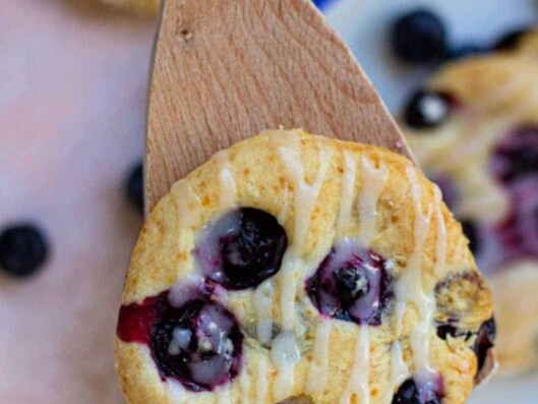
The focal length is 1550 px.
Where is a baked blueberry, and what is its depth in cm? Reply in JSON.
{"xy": [186, 339], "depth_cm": 27.8}
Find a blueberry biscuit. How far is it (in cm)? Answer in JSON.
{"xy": [302, 324], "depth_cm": 28.8}
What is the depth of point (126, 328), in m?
0.285
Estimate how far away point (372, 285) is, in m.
0.287
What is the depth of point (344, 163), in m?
0.288
